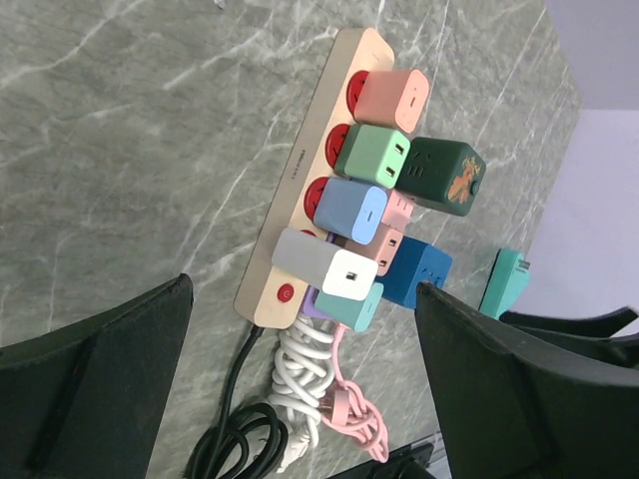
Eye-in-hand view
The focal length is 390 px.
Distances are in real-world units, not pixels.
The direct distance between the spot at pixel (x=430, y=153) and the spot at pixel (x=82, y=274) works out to 28.9 cm.
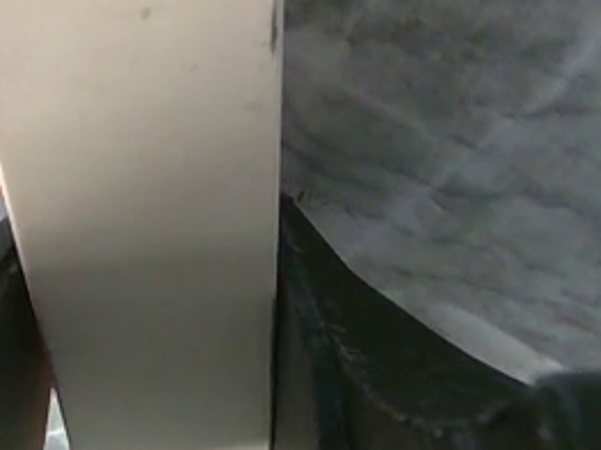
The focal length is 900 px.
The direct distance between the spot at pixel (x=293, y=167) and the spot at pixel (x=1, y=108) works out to 7.3 cm.
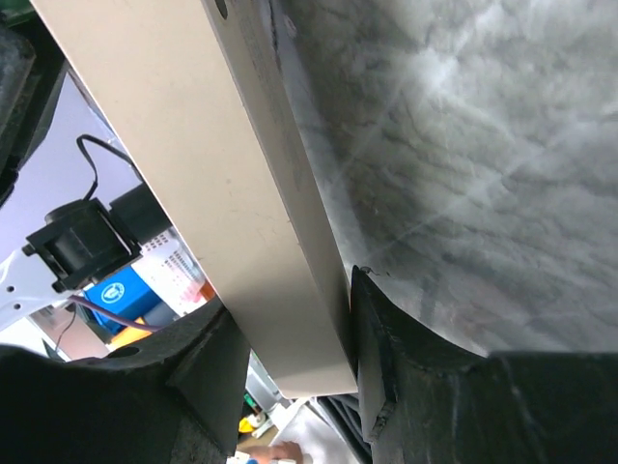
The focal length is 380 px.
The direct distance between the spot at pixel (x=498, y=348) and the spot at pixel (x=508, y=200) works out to 5.9 cm.
